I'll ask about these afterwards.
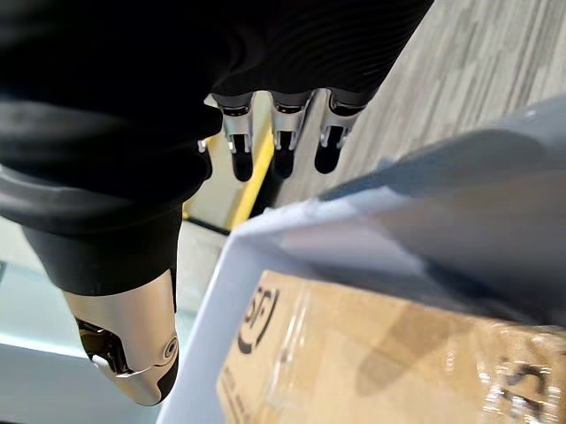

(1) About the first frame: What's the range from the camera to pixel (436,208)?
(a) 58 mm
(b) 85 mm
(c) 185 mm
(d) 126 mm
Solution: d
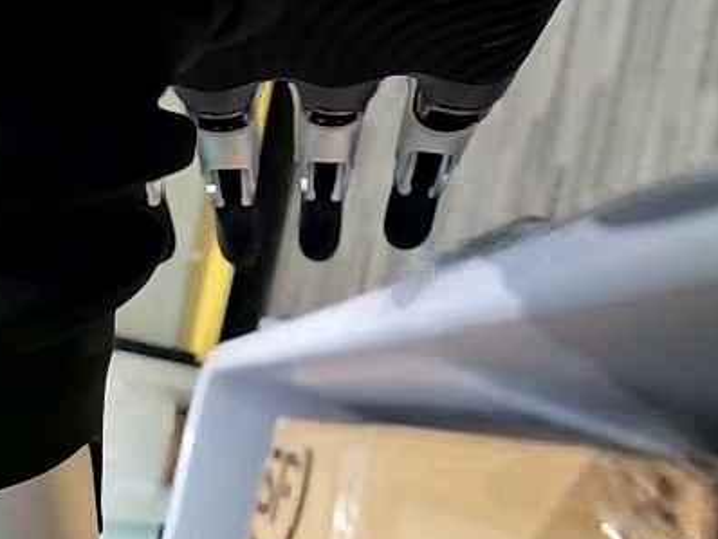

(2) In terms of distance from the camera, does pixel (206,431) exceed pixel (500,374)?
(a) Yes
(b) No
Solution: a
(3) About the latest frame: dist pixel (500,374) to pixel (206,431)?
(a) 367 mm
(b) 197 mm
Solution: b
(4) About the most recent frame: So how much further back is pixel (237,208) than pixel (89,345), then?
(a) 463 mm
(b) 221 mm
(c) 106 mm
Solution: c
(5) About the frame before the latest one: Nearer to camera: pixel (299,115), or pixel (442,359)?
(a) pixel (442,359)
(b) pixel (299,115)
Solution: a
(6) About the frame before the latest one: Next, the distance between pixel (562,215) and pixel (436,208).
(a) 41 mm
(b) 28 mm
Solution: a
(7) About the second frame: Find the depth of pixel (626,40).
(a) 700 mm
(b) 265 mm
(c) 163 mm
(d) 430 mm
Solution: a
